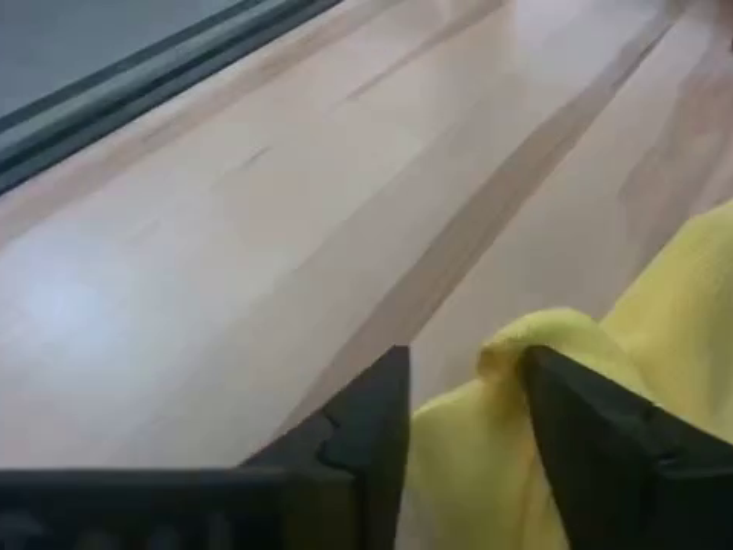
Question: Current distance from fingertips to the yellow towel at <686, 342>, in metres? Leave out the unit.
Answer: 0.066

